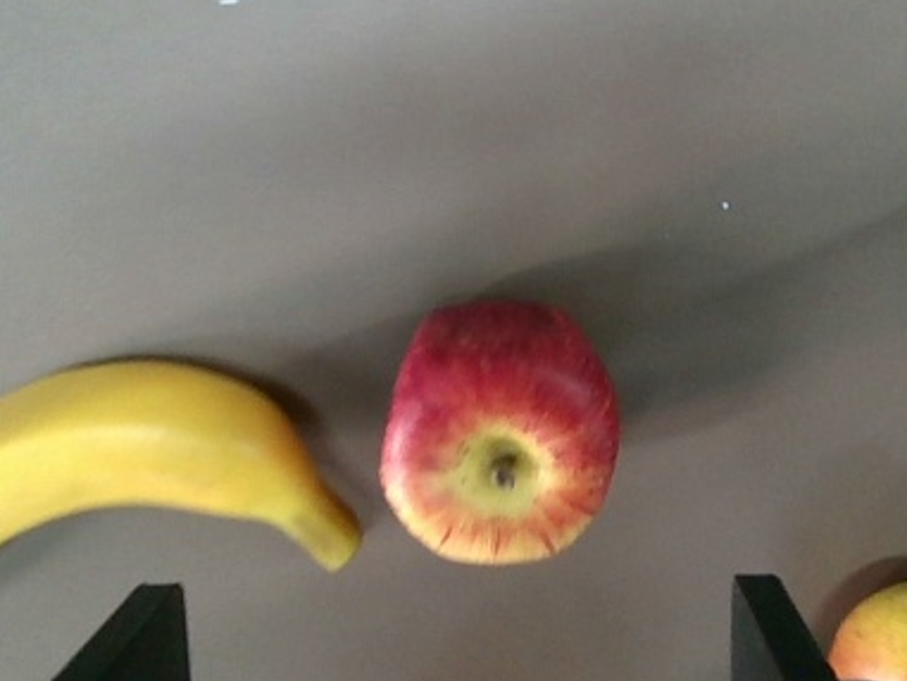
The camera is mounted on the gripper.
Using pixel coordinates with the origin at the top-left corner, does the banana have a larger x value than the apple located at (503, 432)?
no

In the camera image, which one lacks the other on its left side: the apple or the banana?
the banana

